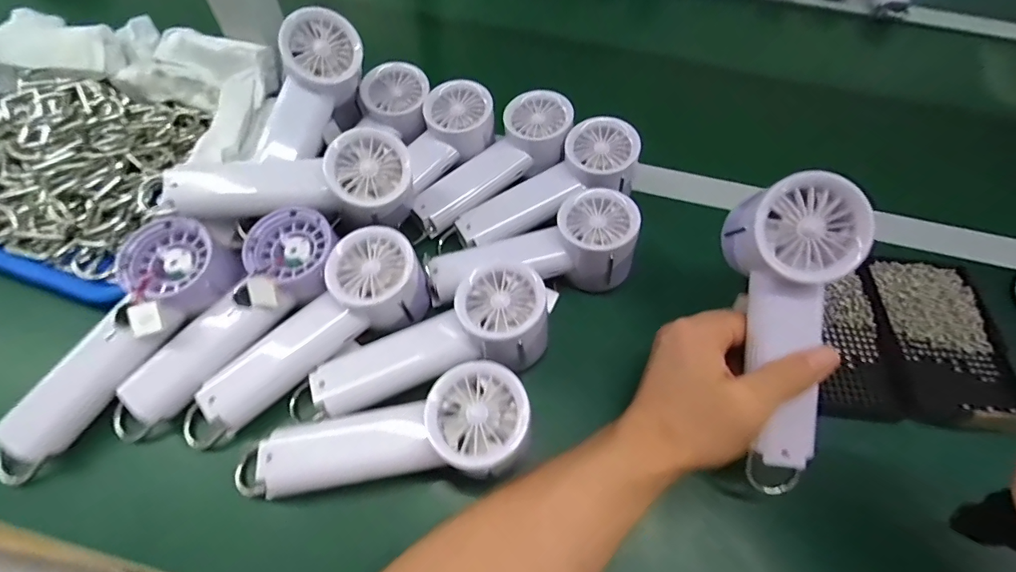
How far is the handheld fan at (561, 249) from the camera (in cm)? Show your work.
Endpoints: (426, 263), (636, 244)
Actual size ≈ 17.4 cm
Size in the image = √((636 − 426)² + (263 − 244)²) = 211 px
Focal length ≈ 460 px
Depth = focal length × actual size / size in the image = 460 × 17.4 / 211 = 37.9 cm
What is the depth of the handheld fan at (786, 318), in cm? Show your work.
Endpoints: (841, 175), (754, 486)
Actual size ≈ 20.4 cm
Size in the image = √((841 − 754)² + (486 − 175)²) = 323 px
Depth = focal length × actual size / size in the image = 460 × 20.4 / 323 = 29.1 cm
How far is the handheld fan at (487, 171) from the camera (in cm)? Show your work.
Endpoints: (563, 95), (422, 238)
Actual size ≈ 18.4 cm
Size in the image = √((563 − 422)² + (238 − 95)²) = 201 px
Depth = focal length × actual size / size in the image = 460 × 18.4 / 201 = 42.1 cm
